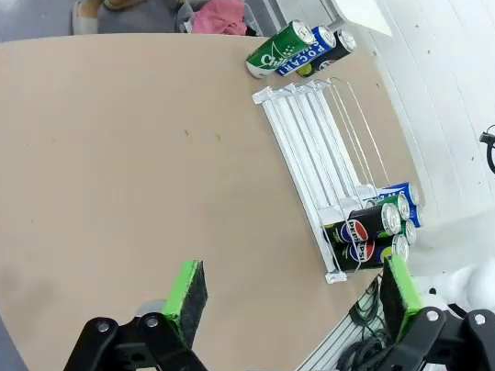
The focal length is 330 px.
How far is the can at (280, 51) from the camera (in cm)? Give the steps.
Physical span: about 4.6 cm
Edge pixels: (271, 38), (286, 60)
Apparent span = sqrt((286 - 271)^2 + (60 - 38)^2) = 27 px
Depth = focal length * physical span / apparent span = 330 * 4.6 / 27 = 56.2 cm
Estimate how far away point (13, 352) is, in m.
0.813
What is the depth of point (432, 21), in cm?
164.8
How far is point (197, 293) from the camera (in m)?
0.129
